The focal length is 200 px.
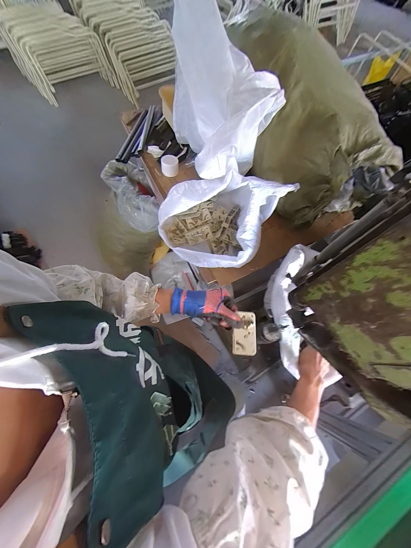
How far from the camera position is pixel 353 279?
0.453 feet

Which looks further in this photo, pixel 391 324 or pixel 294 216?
pixel 294 216

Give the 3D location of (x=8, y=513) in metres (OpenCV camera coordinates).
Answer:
(-0.123, 0.150, 0.123)

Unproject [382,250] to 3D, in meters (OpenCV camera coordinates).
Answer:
(0.100, -0.013, 0.111)

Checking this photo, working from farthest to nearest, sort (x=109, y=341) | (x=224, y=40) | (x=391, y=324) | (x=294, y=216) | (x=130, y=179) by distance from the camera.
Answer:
(x=130, y=179) > (x=294, y=216) > (x=224, y=40) > (x=109, y=341) > (x=391, y=324)

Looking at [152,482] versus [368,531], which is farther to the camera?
[368,531]

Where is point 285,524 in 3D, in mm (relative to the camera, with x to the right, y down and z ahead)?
(87, 272, 213)

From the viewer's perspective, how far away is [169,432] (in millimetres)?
300

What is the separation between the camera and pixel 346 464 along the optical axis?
1.997 feet

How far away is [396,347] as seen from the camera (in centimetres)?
13.5

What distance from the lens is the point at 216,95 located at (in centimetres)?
49.0

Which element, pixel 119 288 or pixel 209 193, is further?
pixel 209 193

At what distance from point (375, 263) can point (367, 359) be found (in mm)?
97

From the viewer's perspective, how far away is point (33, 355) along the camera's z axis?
0.16 meters

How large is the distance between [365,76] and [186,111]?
1994 millimetres

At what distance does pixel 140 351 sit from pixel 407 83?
198.9 cm

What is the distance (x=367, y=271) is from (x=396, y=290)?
0.02m

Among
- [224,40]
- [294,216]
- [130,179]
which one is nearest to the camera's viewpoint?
[224,40]

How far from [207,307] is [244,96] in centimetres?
47.2

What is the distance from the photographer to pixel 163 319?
4.536 feet

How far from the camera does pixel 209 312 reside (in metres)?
0.38

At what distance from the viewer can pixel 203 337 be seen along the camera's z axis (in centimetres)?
136.8
